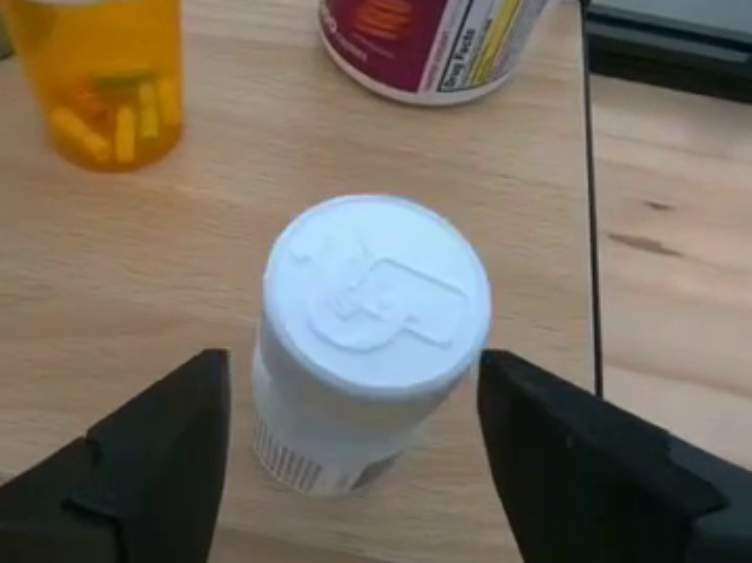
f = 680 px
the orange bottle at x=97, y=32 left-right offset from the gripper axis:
Left: 2.1 inches
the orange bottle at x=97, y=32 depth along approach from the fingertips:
2.1 inches
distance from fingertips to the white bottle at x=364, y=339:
0.7 inches
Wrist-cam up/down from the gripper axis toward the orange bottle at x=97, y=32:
Up
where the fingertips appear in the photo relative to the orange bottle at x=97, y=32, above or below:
Below
